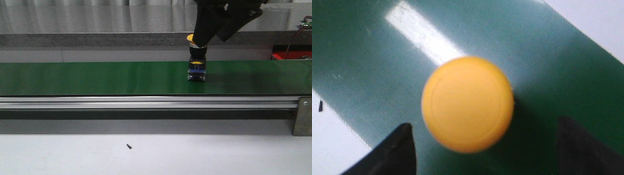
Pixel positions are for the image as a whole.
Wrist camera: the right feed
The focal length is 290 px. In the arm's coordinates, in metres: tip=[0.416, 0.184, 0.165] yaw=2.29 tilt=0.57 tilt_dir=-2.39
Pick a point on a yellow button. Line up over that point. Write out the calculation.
Yellow button: pixel (467, 103)
Spot straight below the gripper: (489, 143)
Gap right in the picture ≈ -0.009 m
Gap up in the picture ≈ 0.016 m
Picture right, in the arm's axes = (cos(yaw), sin(yaw)) = (cos(2.29), sin(2.29)) = (-0.659, 0.752)
Picture up, in the arm's axes = (-sin(yaw), cos(yaw)) = (-0.752, -0.659)
Move = gap right * picture right + gap up * picture up = -0.009 * (-0.659, 0.752) + 0.016 * (-0.752, -0.659) = (-0.006, -0.017) m
Goal = tip + move = (0.416, 0.184) + (-0.006, -0.017) = (0.410, 0.167) m
Distance to move = sqrt((-0.006)^2 + (-0.017)^2) = 0.018 m
Lined up before the move (within 0.02 m)? 0.018 < 0.02, so yes
